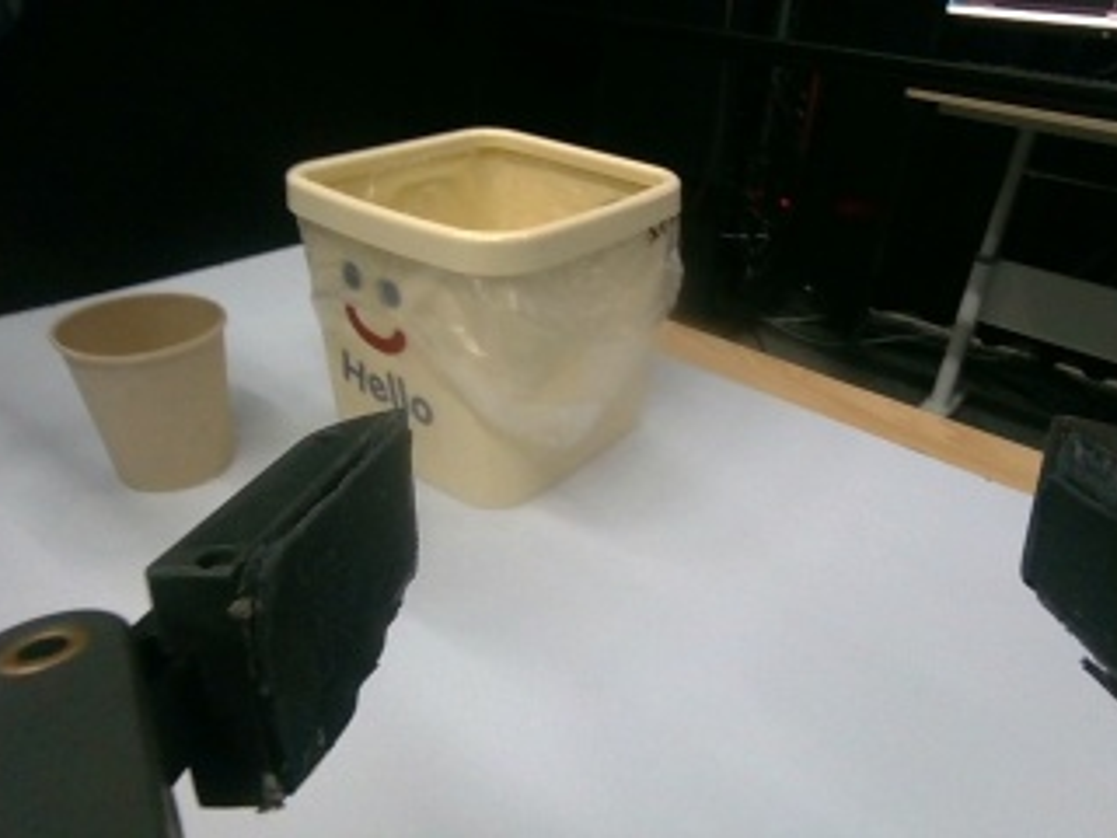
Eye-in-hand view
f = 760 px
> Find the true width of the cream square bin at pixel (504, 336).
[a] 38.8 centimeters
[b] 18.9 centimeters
[b] 18.9 centimeters
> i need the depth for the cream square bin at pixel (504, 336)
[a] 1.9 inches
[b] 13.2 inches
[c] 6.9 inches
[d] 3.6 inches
[b] 13.2 inches
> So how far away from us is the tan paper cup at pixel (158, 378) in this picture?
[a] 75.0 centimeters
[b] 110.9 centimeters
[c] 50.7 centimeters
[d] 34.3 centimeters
[d] 34.3 centimeters
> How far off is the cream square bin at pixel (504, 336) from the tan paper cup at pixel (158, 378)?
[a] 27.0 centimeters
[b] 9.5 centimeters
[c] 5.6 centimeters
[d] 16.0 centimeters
[d] 16.0 centimeters
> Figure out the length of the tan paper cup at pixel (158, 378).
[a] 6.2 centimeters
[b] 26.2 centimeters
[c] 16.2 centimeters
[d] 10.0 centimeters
[d] 10.0 centimeters
